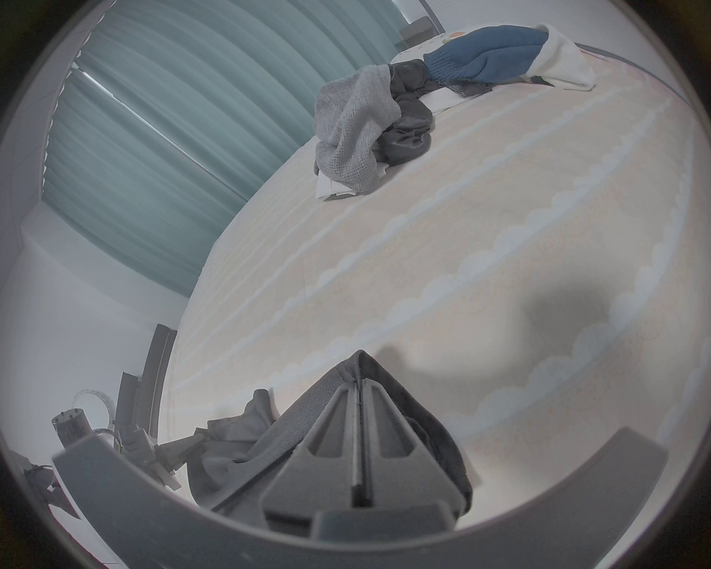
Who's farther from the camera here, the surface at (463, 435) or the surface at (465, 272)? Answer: The surface at (465, 272)
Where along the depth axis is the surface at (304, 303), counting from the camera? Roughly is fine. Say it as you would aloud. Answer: Twenty centimetres
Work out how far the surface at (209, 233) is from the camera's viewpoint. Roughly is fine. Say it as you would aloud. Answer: One hundred forty-two centimetres
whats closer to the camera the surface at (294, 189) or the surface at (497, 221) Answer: The surface at (497, 221)
